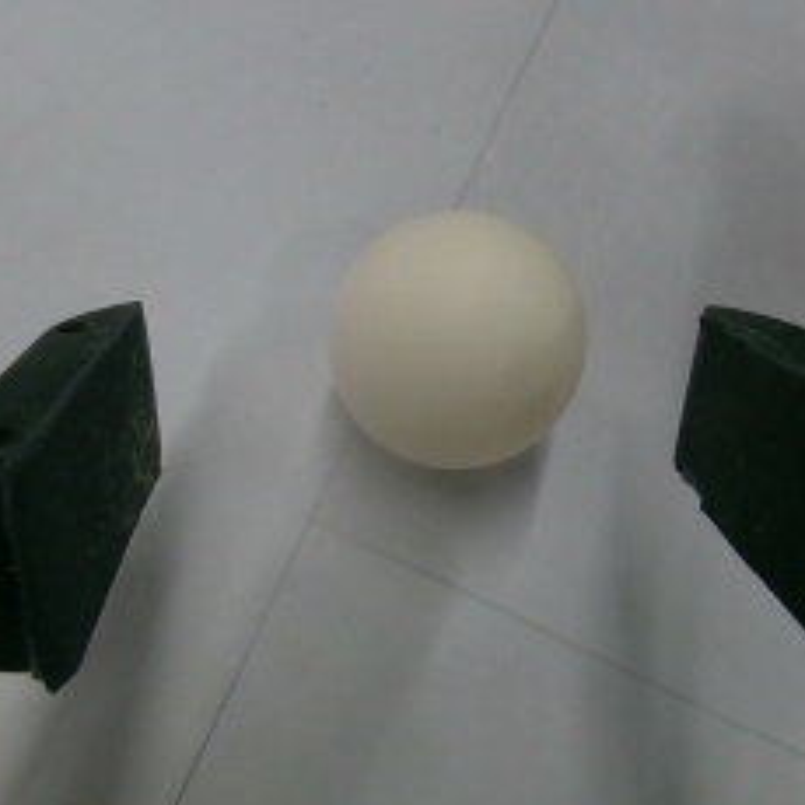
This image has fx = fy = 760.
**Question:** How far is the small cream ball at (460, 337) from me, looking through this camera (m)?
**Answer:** 0.102

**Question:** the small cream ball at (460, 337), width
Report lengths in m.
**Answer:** 0.037

